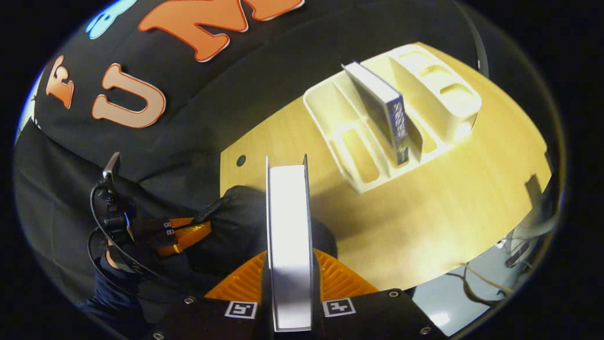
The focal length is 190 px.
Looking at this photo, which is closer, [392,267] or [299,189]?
[299,189]

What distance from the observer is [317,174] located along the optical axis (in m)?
0.541

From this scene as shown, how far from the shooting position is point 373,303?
0.200 ft

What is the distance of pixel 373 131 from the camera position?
473mm

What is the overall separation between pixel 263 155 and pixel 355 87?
0.445m

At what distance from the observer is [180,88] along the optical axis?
0.459m

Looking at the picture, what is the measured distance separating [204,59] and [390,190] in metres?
0.635

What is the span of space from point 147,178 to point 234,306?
110.1 cm

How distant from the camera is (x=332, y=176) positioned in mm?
511

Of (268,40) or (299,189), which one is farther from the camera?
(268,40)

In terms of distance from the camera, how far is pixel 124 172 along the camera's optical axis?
0.675 m

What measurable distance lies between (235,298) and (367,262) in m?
0.381

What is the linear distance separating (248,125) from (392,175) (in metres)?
0.630

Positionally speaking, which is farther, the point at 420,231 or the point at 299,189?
the point at 420,231

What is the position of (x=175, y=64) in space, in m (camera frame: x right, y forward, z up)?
(-0.352, 0.362, 0.356)

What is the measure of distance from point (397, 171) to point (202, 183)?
38.16 inches

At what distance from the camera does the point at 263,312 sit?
0.062 meters

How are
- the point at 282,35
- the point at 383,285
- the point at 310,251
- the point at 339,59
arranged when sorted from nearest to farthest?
the point at 310,251, the point at 383,285, the point at 282,35, the point at 339,59

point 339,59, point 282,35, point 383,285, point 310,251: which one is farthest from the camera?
point 339,59

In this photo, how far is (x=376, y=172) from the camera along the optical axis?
44.0 centimetres

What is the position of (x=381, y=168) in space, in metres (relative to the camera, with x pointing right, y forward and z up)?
(0.197, 0.436, 0.006)

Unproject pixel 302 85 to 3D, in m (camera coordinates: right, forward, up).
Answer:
(0.007, 0.650, 0.366)

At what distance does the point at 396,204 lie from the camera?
38.5cm
